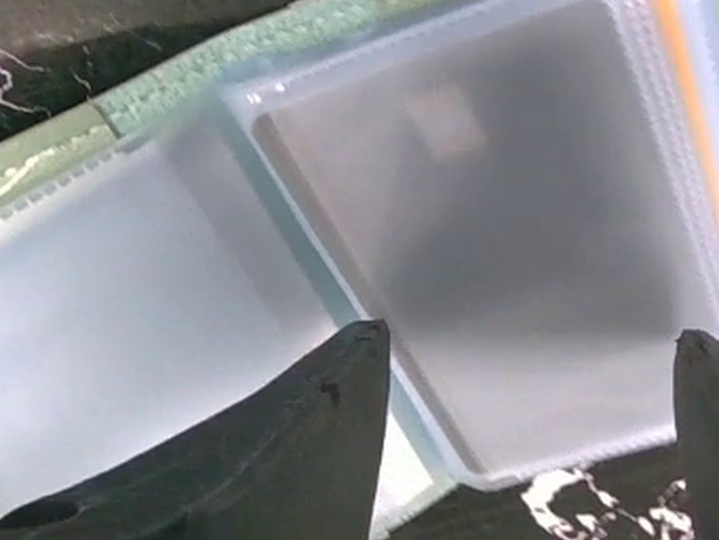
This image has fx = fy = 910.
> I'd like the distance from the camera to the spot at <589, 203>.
Approximately 14.6 cm.
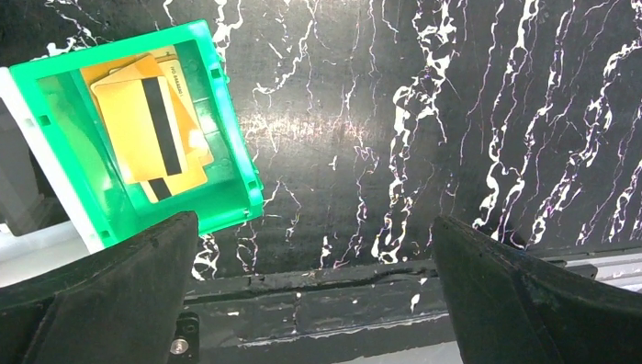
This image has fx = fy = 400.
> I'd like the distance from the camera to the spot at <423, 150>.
Approximately 44.4 cm.
